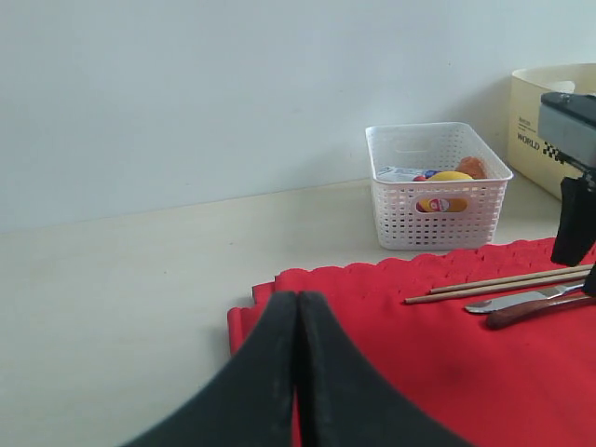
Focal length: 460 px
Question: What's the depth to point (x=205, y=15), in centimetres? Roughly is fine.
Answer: 58 centimetres.

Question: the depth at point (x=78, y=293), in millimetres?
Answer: Estimated at 505 millimetres.

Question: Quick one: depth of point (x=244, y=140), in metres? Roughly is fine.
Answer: It's 0.66 metres away.

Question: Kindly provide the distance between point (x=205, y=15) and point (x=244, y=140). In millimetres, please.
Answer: They're about 172 millimetres apart.

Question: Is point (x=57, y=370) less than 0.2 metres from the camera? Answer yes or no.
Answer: no

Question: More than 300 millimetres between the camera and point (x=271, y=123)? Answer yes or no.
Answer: yes

